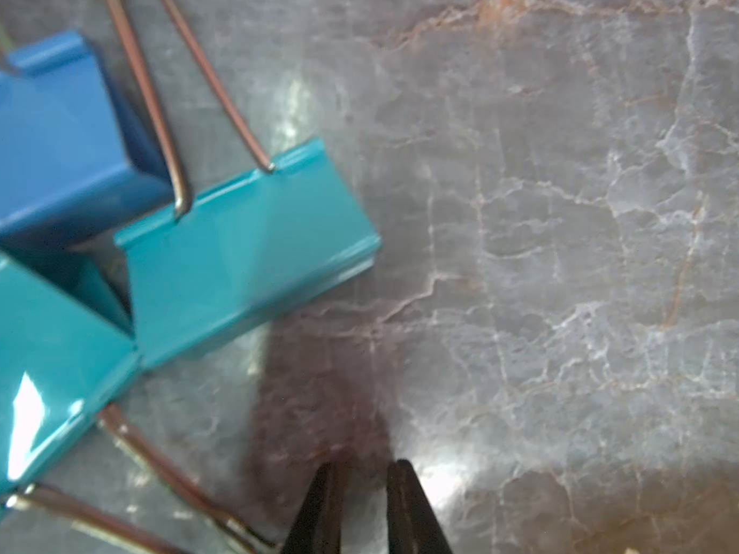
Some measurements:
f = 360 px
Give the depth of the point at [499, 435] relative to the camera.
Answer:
0.106 m
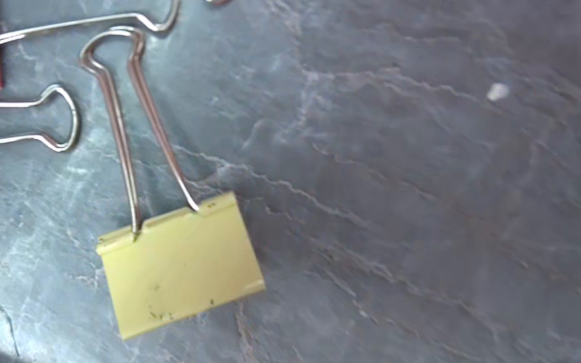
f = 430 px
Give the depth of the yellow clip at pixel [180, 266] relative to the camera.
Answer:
0.139 m
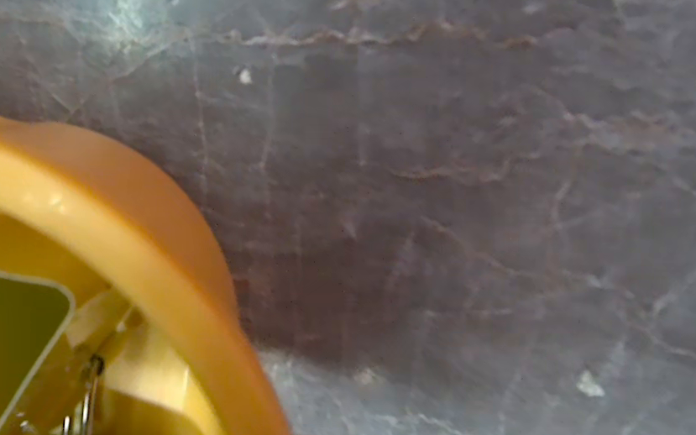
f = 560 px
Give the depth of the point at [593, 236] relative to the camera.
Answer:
0.134 m
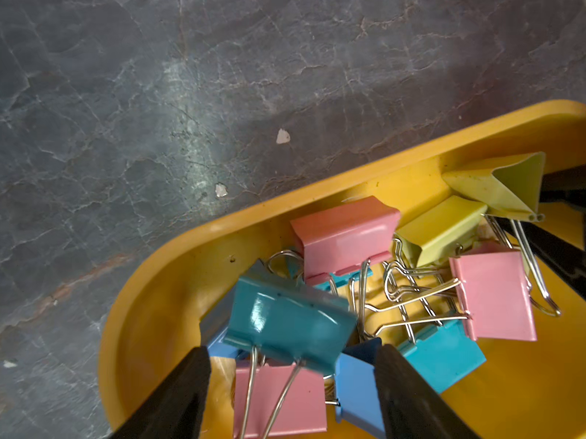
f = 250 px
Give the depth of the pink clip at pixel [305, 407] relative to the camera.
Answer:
0.128 m
